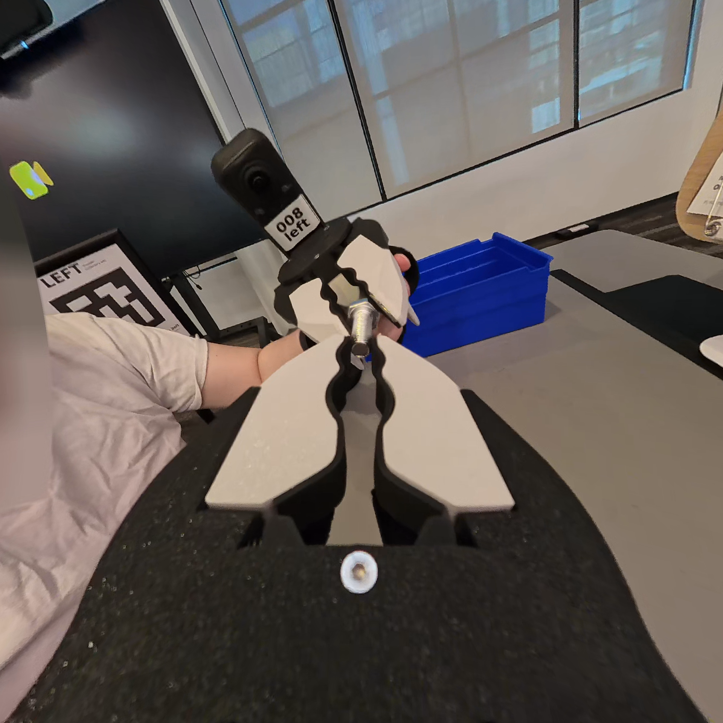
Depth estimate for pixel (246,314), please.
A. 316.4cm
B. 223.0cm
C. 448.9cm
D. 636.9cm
A. 316.4cm
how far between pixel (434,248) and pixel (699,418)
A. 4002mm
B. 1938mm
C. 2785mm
C. 2785mm
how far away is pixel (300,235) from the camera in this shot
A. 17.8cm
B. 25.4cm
B. 25.4cm
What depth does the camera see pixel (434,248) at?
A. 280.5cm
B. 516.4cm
A. 280.5cm
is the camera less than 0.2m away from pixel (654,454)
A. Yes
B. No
B. No
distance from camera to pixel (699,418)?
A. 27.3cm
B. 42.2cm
A. 27.3cm
